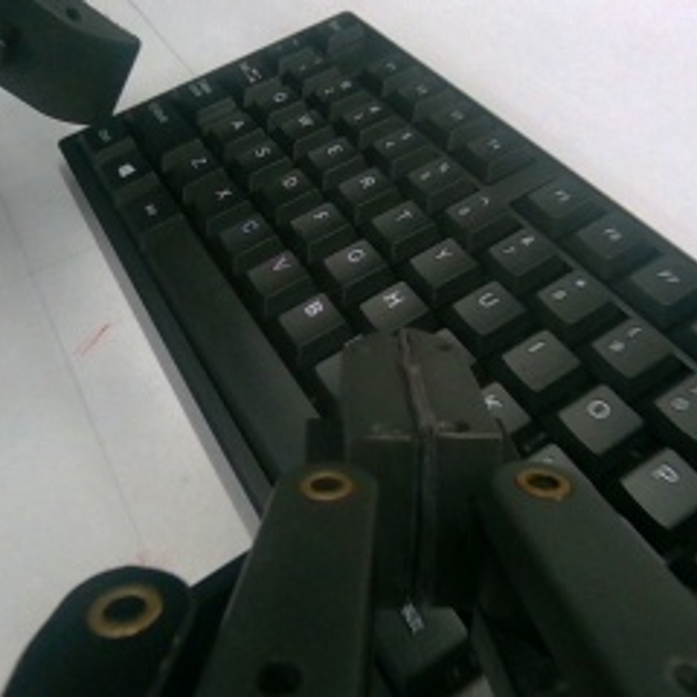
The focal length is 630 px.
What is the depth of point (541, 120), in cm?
22.9
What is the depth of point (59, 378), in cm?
18.3
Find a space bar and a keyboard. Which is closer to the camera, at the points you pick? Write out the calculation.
Space bar: pixel (268, 405), depth ≈ 15.1 cm
Keyboard: pixel (329, 207), depth ≈ 18.4 cm
Depths: 15.1 < 18.4
Closer: space bar
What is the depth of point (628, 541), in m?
0.062
